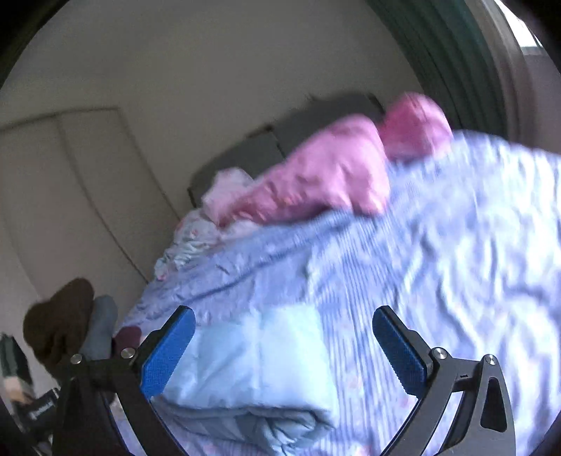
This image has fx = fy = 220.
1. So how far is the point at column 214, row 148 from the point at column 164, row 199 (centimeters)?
81.6 cm
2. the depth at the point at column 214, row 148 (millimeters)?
1873 mm
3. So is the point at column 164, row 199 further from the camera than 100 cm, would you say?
yep
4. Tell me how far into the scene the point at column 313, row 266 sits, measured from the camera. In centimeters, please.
40.4 cm
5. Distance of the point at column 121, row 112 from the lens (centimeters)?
164.7 cm
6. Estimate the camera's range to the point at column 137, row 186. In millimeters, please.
1751 mm
